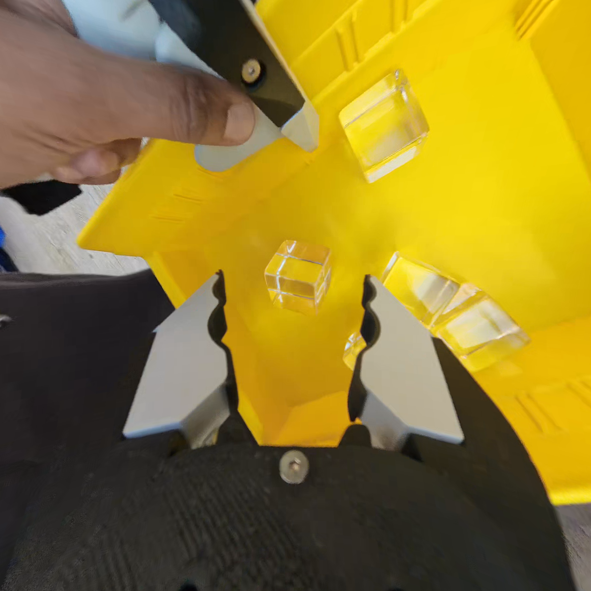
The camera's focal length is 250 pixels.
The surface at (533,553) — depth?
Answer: Around 4.3 cm.
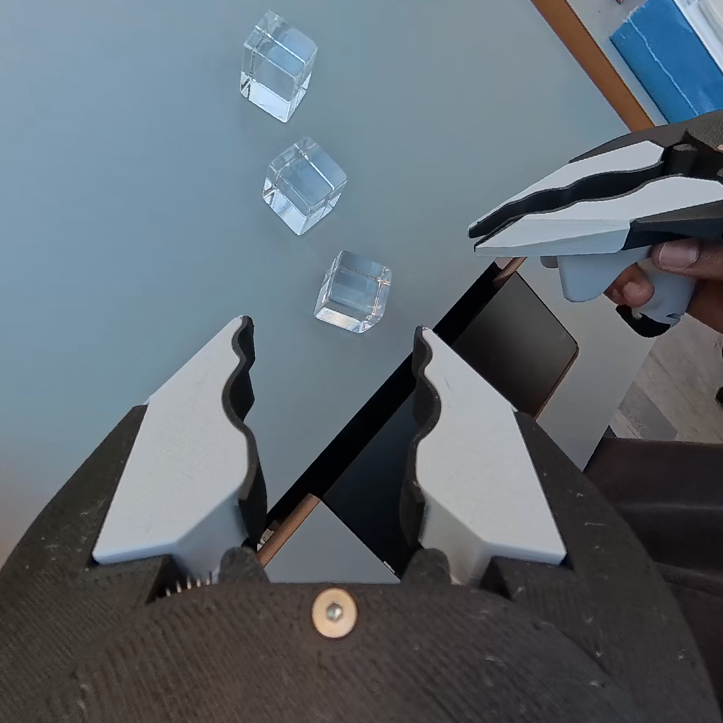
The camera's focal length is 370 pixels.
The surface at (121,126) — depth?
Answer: Around 22.9 cm.
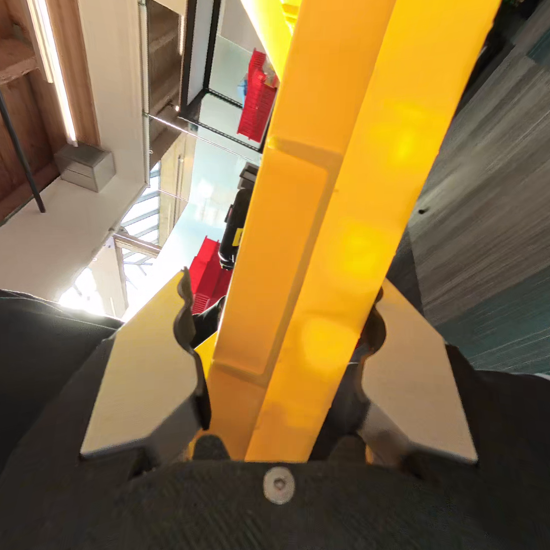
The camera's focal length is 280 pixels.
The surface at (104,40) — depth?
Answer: Around 262.2 cm.
